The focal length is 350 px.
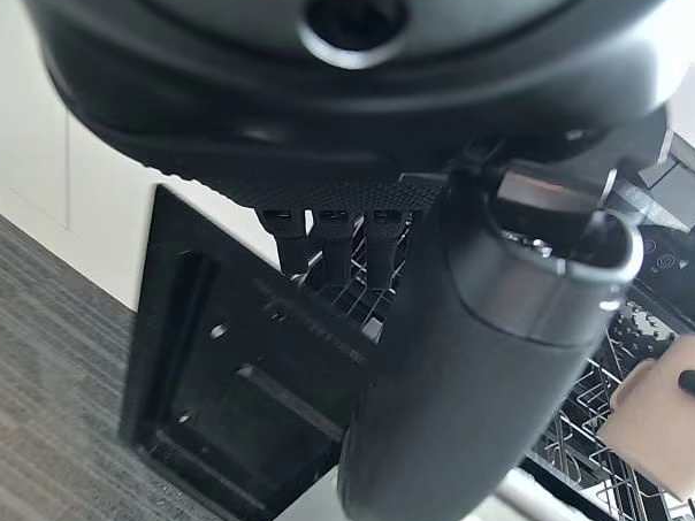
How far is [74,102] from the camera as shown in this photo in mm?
57

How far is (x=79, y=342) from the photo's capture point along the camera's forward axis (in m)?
0.580

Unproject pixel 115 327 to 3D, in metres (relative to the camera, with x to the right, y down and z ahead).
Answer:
(-0.399, 0.116, 0.621)

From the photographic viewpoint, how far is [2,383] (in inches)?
19.64

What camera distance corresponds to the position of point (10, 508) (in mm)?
417

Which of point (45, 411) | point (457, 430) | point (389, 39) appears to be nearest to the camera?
point (389, 39)

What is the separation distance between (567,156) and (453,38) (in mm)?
25

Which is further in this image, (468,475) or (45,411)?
(45,411)

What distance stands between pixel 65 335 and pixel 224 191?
0.665 metres

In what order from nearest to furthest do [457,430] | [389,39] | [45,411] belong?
[389,39] → [457,430] → [45,411]

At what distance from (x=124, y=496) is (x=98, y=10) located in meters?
0.612

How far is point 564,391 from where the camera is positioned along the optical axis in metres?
0.058

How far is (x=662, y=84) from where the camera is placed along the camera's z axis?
0.145 ft

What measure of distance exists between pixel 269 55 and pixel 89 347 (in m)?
0.691

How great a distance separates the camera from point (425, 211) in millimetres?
82

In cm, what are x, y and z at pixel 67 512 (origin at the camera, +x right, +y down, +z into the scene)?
(-35.0, 31.5, 43.5)

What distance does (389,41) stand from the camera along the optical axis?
0.042 m

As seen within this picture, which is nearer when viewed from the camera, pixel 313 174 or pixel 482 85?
pixel 482 85

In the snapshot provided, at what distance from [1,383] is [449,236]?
68.9 centimetres

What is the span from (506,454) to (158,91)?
84 mm

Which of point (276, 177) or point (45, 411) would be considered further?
point (45, 411)

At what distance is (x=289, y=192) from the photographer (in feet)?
0.261

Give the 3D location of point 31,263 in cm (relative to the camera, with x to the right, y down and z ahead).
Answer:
(-54.9, 0.7, 63.5)
